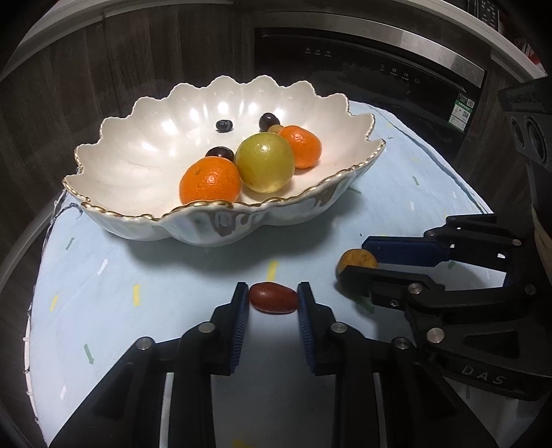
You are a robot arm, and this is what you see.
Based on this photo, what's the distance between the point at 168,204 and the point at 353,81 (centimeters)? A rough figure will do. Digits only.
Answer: 49
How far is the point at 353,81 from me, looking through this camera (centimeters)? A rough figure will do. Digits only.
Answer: 38
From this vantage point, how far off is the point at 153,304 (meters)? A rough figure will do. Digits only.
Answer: 0.12
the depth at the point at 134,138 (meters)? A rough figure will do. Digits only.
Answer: 0.19
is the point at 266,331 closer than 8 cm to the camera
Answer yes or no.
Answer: no
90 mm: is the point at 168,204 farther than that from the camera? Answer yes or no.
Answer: yes
